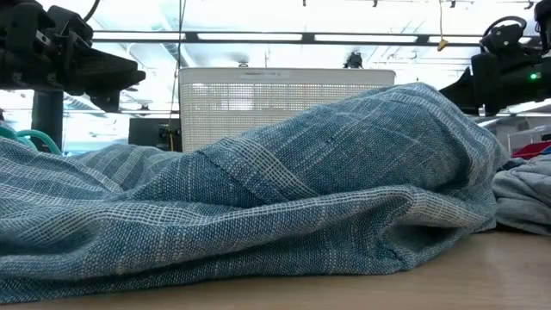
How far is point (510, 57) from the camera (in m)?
0.393
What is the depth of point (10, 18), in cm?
37.2
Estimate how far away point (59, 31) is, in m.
0.372
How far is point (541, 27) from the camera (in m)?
0.389
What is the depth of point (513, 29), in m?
0.378
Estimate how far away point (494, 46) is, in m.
0.390
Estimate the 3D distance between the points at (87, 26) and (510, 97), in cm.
61.8
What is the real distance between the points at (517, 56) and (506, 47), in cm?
2.2
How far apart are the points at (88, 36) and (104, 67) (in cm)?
10.3
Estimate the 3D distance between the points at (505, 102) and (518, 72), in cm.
4.2
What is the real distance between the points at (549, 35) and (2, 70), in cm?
72.0
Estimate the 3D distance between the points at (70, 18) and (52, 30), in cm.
2.7
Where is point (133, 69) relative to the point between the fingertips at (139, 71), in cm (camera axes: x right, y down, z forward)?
0.1, 0.3, -1.6
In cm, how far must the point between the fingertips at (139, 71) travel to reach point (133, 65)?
1.7
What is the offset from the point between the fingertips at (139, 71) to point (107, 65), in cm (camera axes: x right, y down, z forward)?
-2.8, 0.0, -2.7
